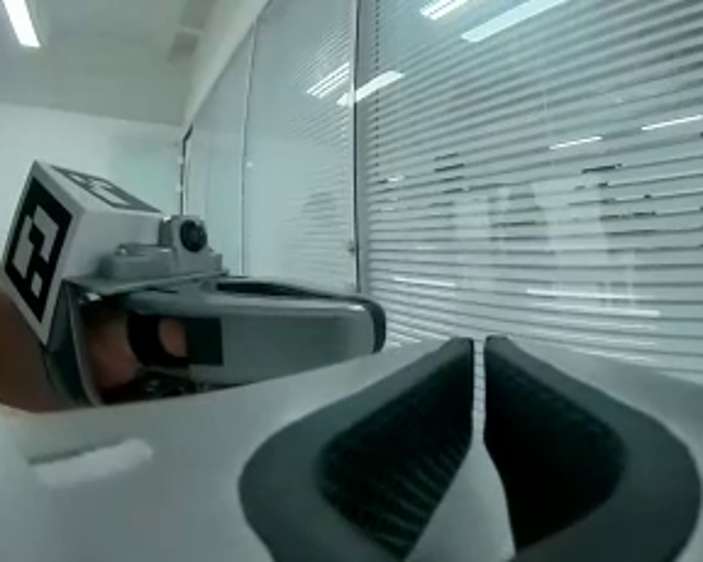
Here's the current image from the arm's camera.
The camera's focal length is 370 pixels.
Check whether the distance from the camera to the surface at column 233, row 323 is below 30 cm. yes
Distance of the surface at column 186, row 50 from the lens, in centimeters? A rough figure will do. Roughly 389 cm.
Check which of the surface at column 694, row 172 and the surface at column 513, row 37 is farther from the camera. The farther one is the surface at column 513, row 37.
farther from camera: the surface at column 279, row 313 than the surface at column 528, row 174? no
